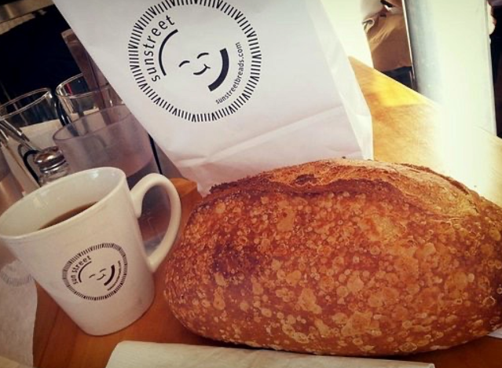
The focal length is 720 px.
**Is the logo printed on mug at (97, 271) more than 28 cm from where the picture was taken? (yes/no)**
yes

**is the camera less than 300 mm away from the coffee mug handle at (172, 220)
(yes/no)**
no

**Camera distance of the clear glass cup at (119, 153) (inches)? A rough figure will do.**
23 in

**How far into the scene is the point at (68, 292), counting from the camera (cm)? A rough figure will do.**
50 cm

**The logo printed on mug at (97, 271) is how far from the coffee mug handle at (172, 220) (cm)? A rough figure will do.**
8 cm

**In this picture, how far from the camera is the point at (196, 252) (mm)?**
491 mm

